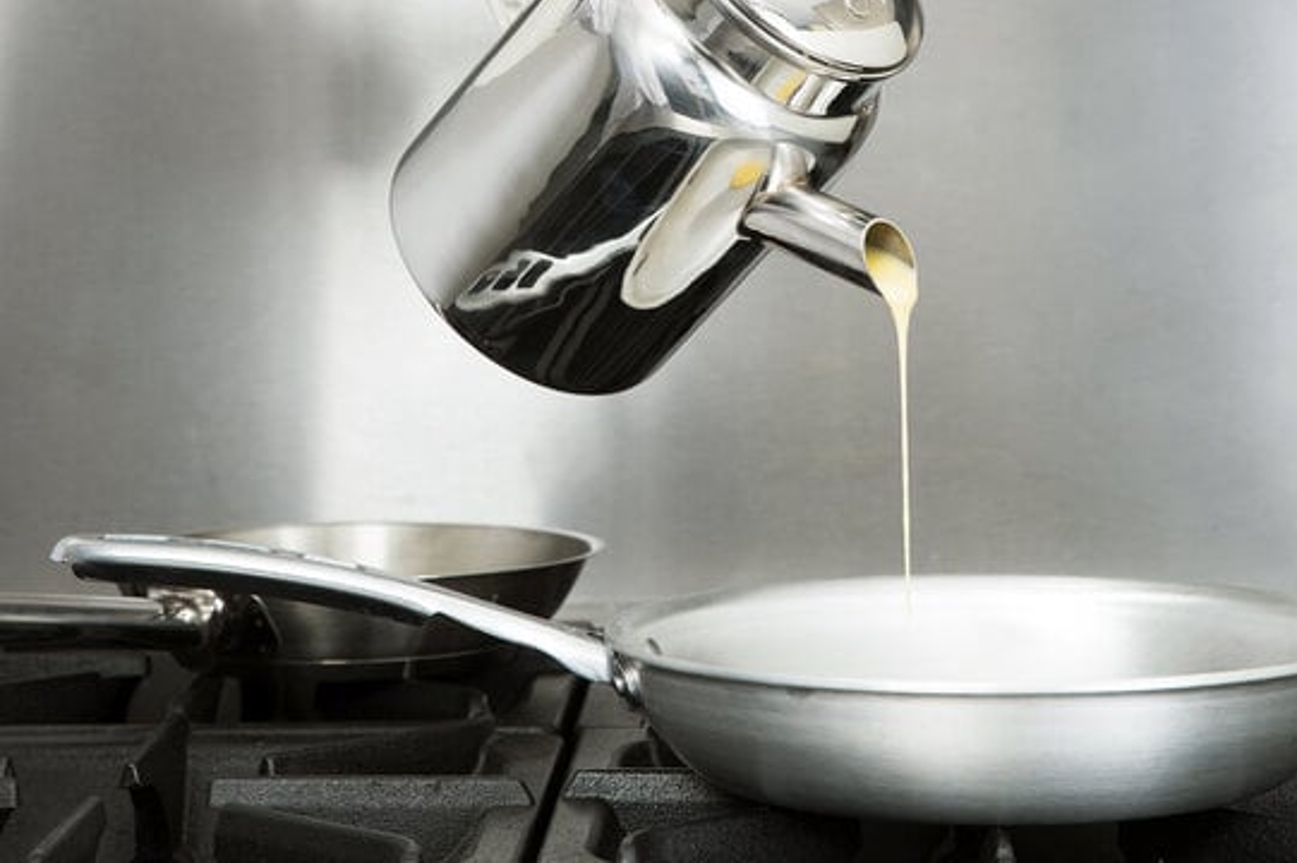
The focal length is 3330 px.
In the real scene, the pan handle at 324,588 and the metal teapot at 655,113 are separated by 20.2 centimeters, point to point.
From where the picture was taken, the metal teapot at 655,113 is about 112.3 centimeters away.
